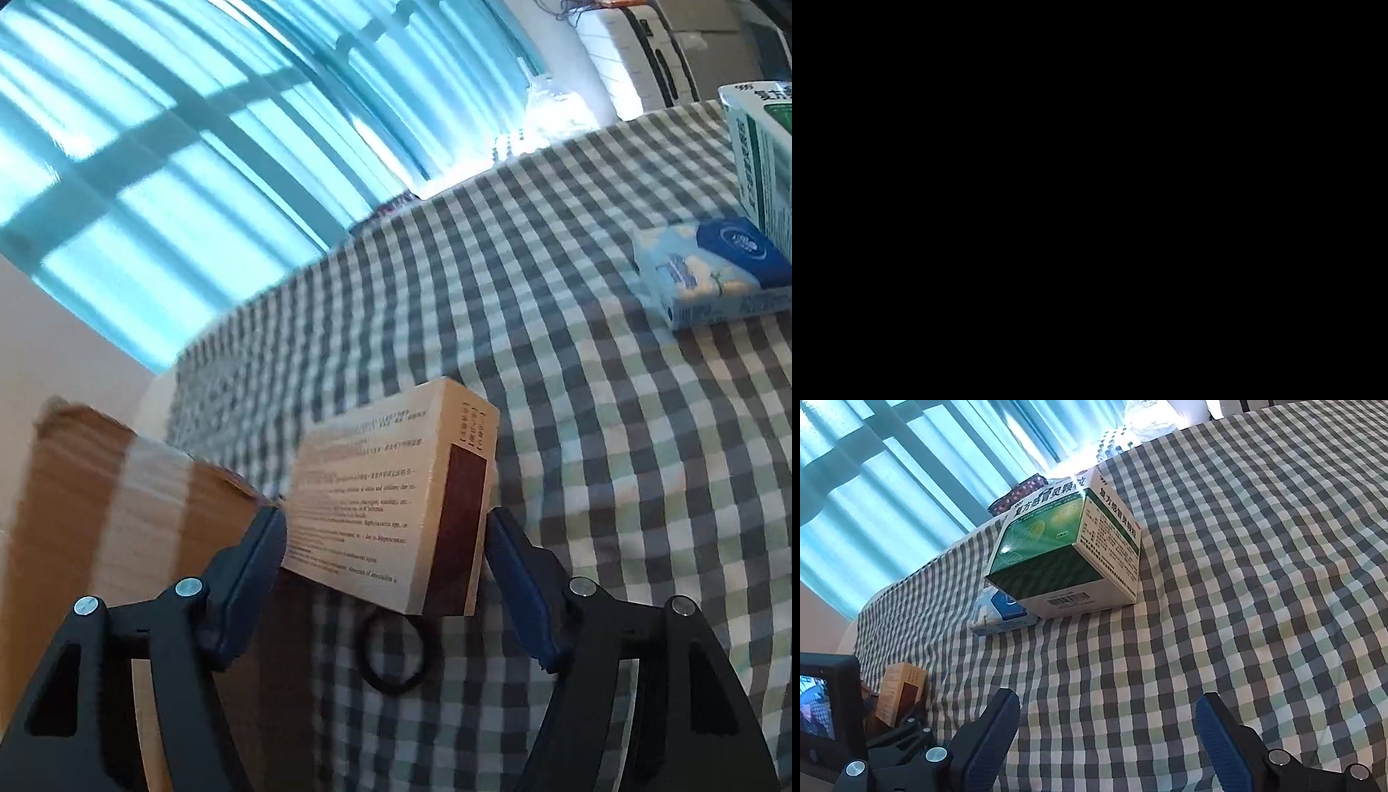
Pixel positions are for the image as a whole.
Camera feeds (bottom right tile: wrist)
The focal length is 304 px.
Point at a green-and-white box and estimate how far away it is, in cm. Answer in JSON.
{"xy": [1070, 550], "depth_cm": 16.5}
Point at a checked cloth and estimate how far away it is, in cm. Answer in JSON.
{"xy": [1282, 580], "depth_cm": 16.3}
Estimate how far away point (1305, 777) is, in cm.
5.9
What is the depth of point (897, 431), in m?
0.79
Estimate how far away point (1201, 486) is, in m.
0.24
